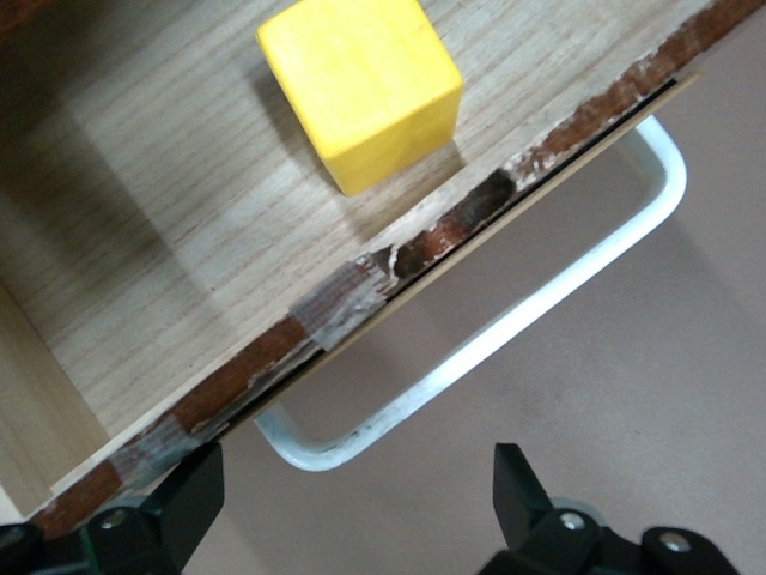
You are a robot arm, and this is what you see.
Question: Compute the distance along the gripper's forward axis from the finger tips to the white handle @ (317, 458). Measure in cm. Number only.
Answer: 3.8

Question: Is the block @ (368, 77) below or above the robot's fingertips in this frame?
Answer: above

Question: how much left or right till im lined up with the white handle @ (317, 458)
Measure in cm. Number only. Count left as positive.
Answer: 2.0

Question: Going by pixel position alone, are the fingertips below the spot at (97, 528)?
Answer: no

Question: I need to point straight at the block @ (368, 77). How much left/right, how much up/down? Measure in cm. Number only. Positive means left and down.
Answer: [-0.4, -13.2]

